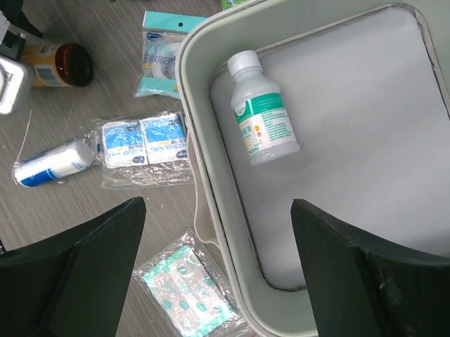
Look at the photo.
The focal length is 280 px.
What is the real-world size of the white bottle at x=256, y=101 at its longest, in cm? 10.0 cm.
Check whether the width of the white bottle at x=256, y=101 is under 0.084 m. Yes.
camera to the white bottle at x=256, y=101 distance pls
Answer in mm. 236 mm.
